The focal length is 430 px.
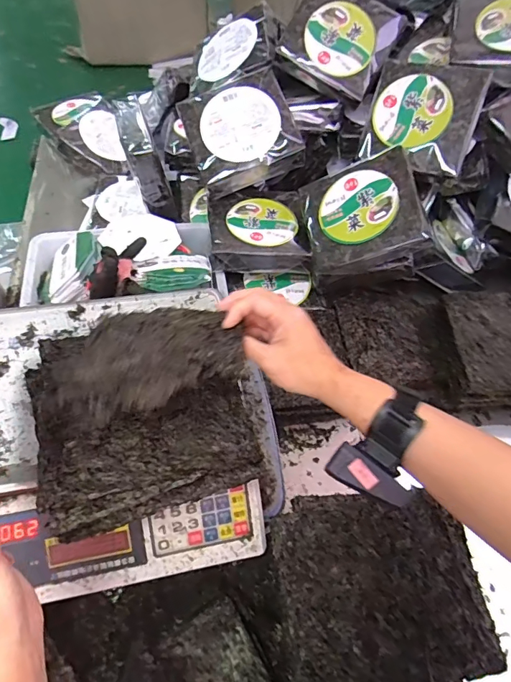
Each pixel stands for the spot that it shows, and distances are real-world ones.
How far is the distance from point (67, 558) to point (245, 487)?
20.0 centimetres

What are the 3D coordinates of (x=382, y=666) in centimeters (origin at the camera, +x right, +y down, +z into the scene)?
(12.1, 31.2, 41.7)

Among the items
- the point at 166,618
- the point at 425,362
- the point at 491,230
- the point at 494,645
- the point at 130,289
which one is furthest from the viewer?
the point at 491,230

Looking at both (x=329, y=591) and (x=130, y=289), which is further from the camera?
(x=130, y=289)

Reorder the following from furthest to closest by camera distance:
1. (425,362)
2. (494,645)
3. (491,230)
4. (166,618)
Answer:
(491,230) → (425,362) → (166,618) → (494,645)

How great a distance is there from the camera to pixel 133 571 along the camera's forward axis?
18.42 inches

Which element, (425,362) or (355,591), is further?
(425,362)

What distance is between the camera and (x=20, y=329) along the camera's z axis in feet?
1.74

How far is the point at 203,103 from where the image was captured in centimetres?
85.9

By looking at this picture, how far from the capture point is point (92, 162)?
110.2 centimetres

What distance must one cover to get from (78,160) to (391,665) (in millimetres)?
1189

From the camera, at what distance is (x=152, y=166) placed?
2.826 feet

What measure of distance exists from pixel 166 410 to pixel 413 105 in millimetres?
752

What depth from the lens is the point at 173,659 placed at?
1.719ft

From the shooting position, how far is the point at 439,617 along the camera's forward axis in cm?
44.6

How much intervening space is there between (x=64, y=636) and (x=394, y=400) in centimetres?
52.0

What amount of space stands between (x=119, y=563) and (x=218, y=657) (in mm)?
192

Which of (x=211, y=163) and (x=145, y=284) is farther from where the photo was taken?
(x=211, y=163)

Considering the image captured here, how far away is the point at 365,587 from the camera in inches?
17.94

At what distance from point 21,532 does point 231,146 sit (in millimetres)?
721

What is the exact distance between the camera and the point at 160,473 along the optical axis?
0.39 m

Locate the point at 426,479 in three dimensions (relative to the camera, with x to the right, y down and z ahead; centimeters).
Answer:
(13.9, 11.3, 35.4)

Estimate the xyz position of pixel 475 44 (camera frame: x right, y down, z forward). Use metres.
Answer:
(0.408, -0.551, 0.806)
